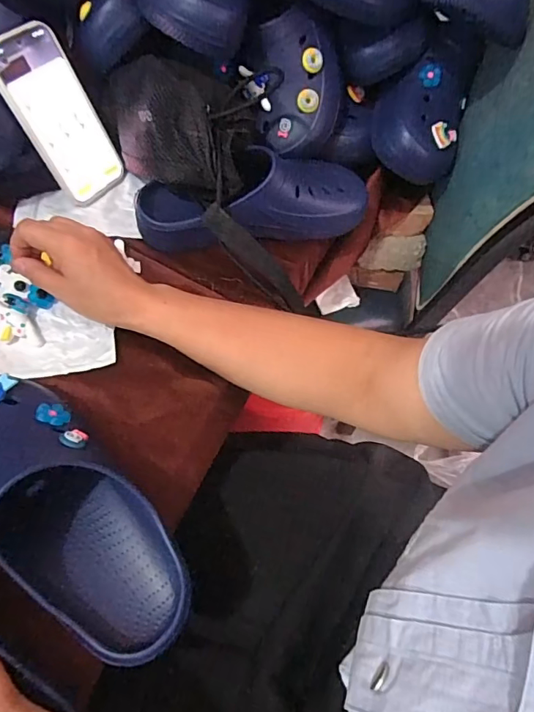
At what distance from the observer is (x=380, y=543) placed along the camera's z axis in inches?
17.60

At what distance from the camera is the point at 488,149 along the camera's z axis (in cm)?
56.0

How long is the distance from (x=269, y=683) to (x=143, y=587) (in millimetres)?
138

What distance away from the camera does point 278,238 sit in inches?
22.09

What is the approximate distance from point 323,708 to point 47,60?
2.080 feet

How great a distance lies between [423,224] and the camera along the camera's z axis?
2.240 feet

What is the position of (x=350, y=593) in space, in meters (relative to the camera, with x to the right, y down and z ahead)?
(0.073, 0.207, 0.429)

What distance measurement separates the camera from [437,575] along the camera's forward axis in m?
0.265

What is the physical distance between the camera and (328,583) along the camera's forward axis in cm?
43.9

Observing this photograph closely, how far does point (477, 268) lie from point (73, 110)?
1.662 feet

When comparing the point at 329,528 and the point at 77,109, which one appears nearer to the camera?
the point at 329,528

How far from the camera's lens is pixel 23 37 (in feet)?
1.527

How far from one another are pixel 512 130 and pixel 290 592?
0.523 m

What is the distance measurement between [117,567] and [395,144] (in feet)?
1.734

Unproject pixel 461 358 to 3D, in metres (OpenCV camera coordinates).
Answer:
(0.127, 0.002, 0.320)

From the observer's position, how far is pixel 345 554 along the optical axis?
17.68 inches

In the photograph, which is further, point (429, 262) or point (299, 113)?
point (429, 262)

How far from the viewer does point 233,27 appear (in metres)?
0.473

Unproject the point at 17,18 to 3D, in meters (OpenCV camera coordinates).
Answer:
(-0.241, -0.325, 0.460)

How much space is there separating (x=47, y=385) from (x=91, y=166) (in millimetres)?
261

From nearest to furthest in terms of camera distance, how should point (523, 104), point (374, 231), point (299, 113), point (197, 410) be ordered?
point (197, 410), point (523, 104), point (299, 113), point (374, 231)

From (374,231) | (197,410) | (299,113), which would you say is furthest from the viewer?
(374,231)

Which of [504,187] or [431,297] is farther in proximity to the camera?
[431,297]
